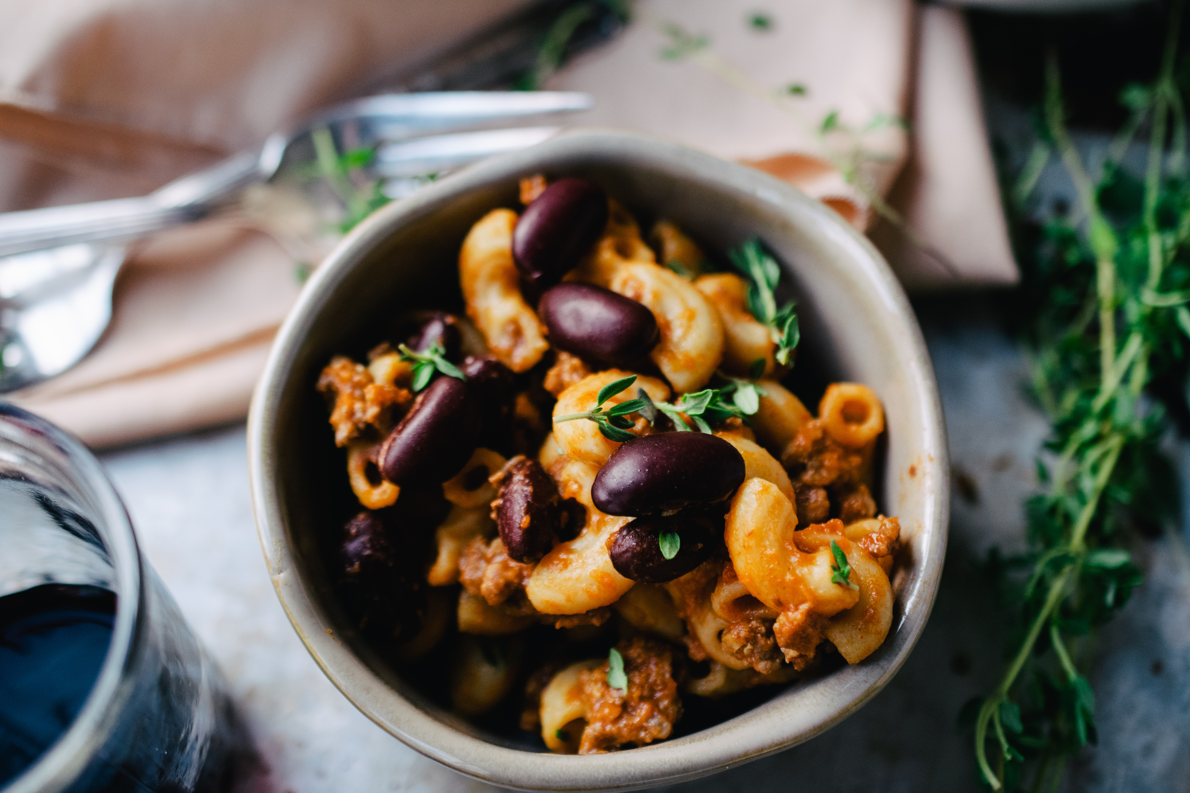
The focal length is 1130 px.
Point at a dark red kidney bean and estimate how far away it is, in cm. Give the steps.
Pixel: (666, 473)
Opposite edges: (591, 487), (743, 459)
Size in the image = √((743 - 591)² + (487 - 459)²) = 155 px
True size ≈ 1.9 cm
Depth = focal length · true size / size in the image = 1130 · 1.9 / 155 = 13.9 cm
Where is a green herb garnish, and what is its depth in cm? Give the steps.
Pixel: (766, 297)
Opposite edges: (745, 243), (788, 363)
Size in the image = √((788 - 745)² + (363 - 243)²) = 127 px
True size ≈ 1.9 cm
Depth = focal length · true size / size in the image = 1130 · 1.9 / 127 = 16.9 cm
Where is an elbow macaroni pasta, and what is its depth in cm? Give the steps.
Pixel: (499, 293)
Opposite edges: (480, 219), (520, 371)
Size in the image = √((520 - 480)² + (371 - 219)²) = 157 px
True size ≈ 2.3 cm
Depth = focal length · true size / size in the image = 1130 · 2.3 / 157 = 16.6 cm
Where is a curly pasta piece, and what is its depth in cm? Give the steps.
Pixel: (664, 300)
Opposite edges: (605, 233), (712, 373)
Size in the image = √((712 - 605)² + (373 - 233)²) = 176 px
True size ≈ 2.5 cm
Depth = focal length · true size / size in the image = 1130 · 2.5 / 176 = 16.1 cm
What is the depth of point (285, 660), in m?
0.198
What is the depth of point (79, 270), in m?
0.223
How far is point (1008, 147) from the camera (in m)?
0.238
